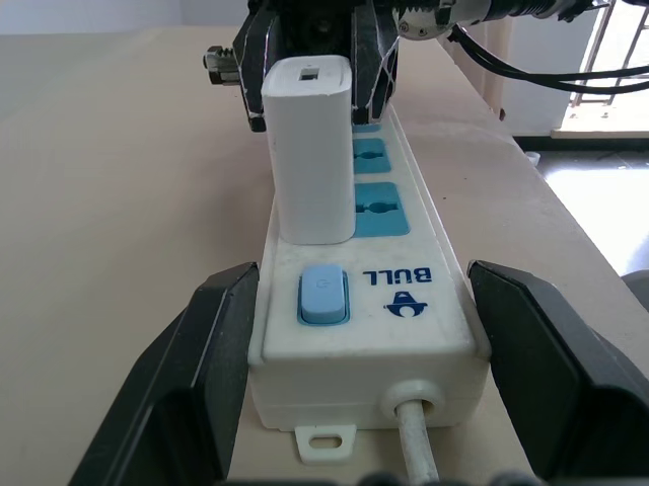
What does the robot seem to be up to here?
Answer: It seems to be plugging in or unplugging a charger while another gripper holds the base steady.
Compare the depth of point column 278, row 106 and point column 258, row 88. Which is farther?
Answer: Point column 258, row 88
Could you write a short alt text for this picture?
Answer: Two robot grippers work with a white plug-in block and a socket strip on a pale tabletop.
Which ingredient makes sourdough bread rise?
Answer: A sourdough starter
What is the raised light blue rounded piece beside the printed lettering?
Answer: It is the strip's power switch button.
